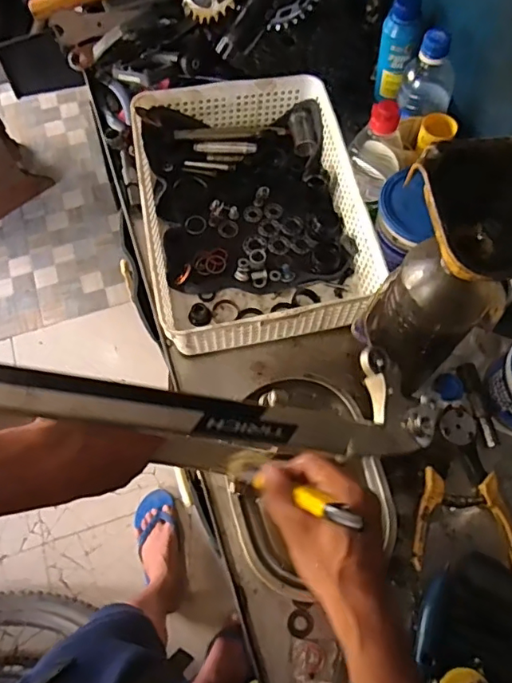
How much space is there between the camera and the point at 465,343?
61.1 cm

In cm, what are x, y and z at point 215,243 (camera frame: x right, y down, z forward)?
(-5.0, -12.1, 65.1)

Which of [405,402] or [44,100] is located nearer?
[405,402]

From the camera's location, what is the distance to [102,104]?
73.8cm

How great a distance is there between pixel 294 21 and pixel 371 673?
74.6cm

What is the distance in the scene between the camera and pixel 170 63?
720mm

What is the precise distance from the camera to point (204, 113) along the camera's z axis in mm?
674

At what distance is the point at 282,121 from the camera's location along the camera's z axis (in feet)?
2.322

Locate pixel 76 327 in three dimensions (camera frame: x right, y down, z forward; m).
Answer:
(-0.529, -0.041, 1.547)

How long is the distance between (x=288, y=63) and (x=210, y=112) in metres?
0.143

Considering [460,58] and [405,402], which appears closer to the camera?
[405,402]

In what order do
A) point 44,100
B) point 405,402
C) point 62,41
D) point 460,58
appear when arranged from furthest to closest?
point 44,100
point 62,41
point 460,58
point 405,402

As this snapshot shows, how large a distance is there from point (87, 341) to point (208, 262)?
38.95 inches

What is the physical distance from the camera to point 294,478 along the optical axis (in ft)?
1.431

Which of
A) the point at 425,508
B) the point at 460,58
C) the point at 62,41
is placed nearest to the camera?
the point at 425,508

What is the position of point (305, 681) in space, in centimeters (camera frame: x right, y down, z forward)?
(4.5, 31.0, 48.0)

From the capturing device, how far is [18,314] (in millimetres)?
1562

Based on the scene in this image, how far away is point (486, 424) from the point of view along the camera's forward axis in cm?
56.7

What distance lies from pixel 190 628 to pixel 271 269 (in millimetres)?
1013

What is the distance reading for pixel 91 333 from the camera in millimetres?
1532

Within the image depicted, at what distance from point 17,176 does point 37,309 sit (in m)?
0.429

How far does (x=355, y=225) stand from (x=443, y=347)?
0.668ft

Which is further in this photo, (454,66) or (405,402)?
(454,66)
